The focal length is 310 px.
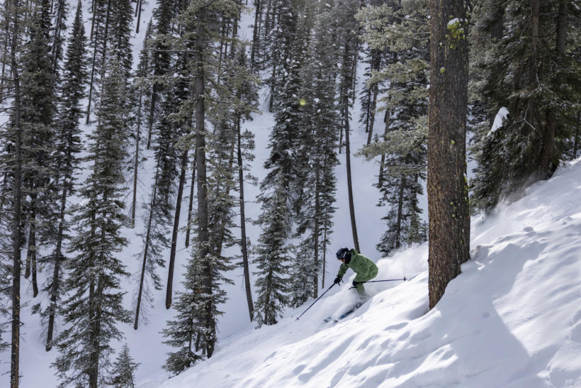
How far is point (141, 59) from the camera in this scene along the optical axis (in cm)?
3716

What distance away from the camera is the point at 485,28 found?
947cm

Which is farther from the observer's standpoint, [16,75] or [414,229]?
[414,229]

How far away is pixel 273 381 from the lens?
18.9 feet

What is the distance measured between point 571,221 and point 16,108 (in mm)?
18185

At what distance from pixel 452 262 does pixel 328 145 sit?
19747mm

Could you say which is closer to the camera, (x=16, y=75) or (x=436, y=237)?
(x=436, y=237)

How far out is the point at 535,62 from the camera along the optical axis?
8.07m

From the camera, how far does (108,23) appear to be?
41281mm

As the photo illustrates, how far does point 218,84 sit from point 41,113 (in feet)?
56.3

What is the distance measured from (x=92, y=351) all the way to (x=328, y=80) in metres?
23.5

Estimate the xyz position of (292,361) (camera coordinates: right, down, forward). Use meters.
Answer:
(0.04, 3.35, 6.11)

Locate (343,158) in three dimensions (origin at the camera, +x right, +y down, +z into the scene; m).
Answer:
(6.35, -4.28, 36.59)

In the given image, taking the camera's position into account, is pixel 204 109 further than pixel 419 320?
Yes

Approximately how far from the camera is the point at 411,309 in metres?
5.17

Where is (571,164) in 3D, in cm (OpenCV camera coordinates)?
(772, -80, 838)

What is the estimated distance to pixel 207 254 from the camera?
39.1 ft

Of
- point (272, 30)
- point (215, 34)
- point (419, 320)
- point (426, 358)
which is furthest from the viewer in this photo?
point (272, 30)

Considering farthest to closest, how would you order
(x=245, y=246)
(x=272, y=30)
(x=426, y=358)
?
(x=272, y=30) > (x=245, y=246) > (x=426, y=358)

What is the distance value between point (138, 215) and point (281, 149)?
1424cm

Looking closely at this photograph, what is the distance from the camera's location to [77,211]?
46.8 feet

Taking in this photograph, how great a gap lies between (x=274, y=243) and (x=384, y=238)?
342 inches

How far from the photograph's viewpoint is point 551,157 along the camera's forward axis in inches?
332
